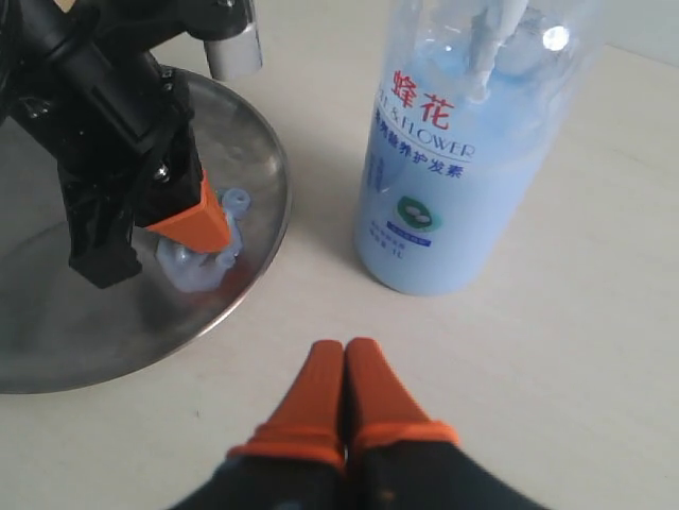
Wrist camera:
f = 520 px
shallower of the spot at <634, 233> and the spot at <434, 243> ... The spot at <434, 243>
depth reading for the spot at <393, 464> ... 70 millimeters
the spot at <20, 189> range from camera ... 357 millimeters
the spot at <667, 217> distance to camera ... 383 millimeters
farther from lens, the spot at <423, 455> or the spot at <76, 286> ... The spot at <76, 286>
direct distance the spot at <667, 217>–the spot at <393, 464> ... 392 millimeters
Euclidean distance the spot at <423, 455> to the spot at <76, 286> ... 300 millimeters
